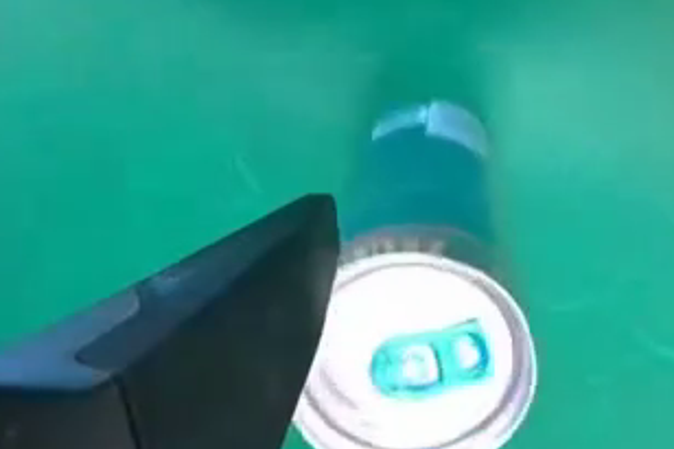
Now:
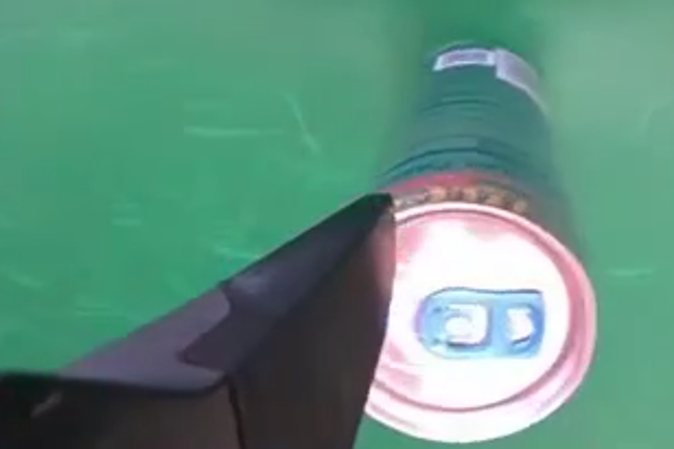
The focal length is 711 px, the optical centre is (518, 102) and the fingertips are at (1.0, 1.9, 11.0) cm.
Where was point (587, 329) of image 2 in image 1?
[528, 366]
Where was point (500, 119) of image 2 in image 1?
[439, 170]
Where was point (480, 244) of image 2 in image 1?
[426, 291]
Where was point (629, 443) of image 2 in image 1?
out of view
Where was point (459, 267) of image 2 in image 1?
[408, 315]
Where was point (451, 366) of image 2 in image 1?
[407, 408]
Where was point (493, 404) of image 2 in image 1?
[446, 443]
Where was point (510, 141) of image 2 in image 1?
[450, 191]
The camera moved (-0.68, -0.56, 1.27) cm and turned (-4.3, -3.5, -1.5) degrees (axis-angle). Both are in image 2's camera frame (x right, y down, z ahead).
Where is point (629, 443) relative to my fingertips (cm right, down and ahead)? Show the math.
Same point in image 1: out of view, so can't triangulate
Depth ≈ 31.2 cm
Right of the camera = (x - centre x) * depth / focal length = (629 - 518) * 31.2 / 711 = 4.9 cm
Down from the camera = (y - centre y) * depth / focal length = (443 - 102) * 31.2 / 711 = 15.0 cm
From the fingertips = (right, down, depth) - fingertips = (4.9, 15.0, 31.2) - (1.0, 1.9, 11.0) = (3.9, 13.1, 20.2) cm
Between the fingers? no
